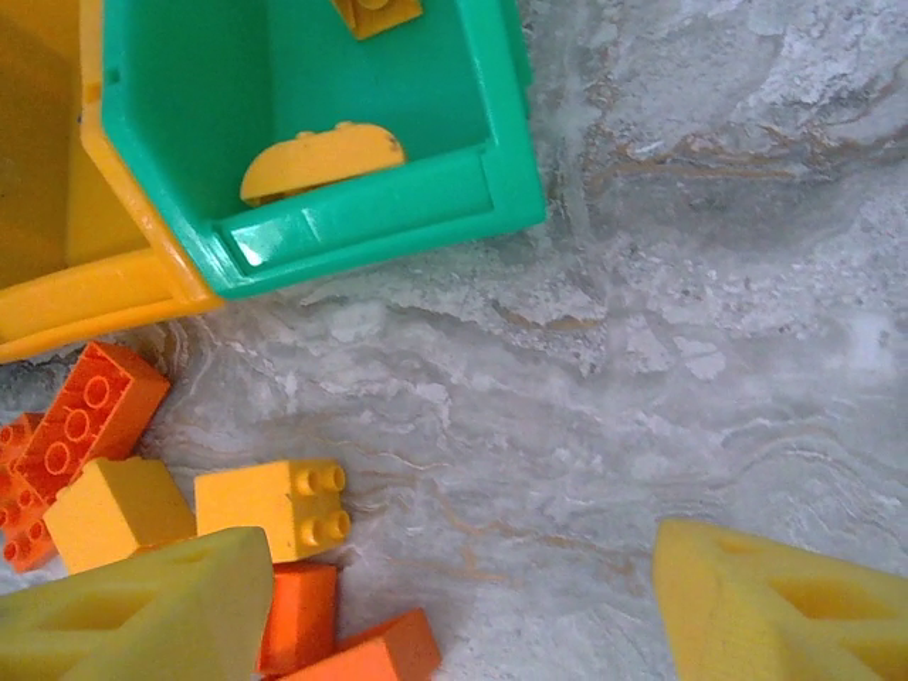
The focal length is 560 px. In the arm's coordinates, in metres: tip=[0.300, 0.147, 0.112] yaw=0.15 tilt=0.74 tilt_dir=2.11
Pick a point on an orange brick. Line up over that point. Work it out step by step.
Orange brick: at (298, 639)
Where the gripper would land: (558, 511)
Gap right in the image: about -0.085 m
Gap up in the image: about -0.040 m
Image right, in the arm's axes = (cos(yaw), sin(yaw)) = (cos(0.15), sin(0.15)) = (0.989, 0.149)
Image up, in the arm's axes = (-sin(yaw), cos(yaw)) = (-0.149, 0.989)
Move = gap right * image right + gap up * image up = -0.085 * (0.989, 0.149) + (-0.040) * (-0.149, 0.989) = (-0.078, -0.052) m
Goal = tip + move = (0.300, 0.147) + (-0.078, -0.052) = (0.222, 0.095) m
Distance to move = sqrt((-0.078)^2 + (-0.052)^2) = 0.094 m
Lined up before the move (within 0.02 m)? 0.094 >= 0.02, so no
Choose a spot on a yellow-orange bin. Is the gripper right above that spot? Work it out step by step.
Yellow-orange bin: at (95, 266)
Where the gripper would land: (558, 511)
Gap right in the image: about -0.155 m
Gap up in the image: about 0.090 m
Image right, in the arm's axes = (cos(yaw), sin(yaw)) = (cos(0.15), sin(0.15)) = (0.989, 0.149)
Image up, in the arm's axes = (-sin(yaw), cos(yaw)) = (-0.149, 0.989)
Move = gap right * image right + gap up * image up = -0.155 * (0.989, 0.149) + 0.090 * (-0.149, 0.989) = (-0.167, 0.066) m
Goal = tip + move = (0.300, 0.147) + (-0.167, 0.066) = (0.133, 0.213) m
Distance to move = sqrt((-0.167)^2 + 0.066^2) = 0.180 m
Lined up (within 0.02 m)? 0.180 >= 0.02, so no
